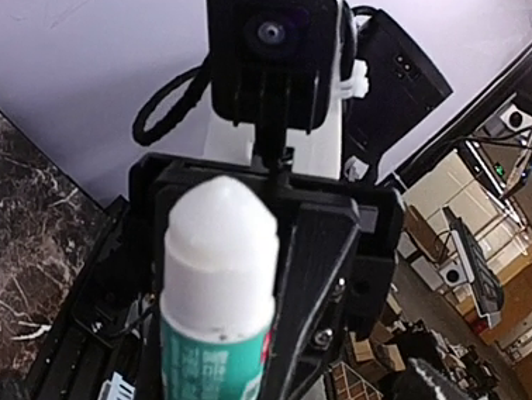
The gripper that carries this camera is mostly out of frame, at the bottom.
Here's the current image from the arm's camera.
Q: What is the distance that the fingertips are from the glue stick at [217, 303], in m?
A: 0.027 metres
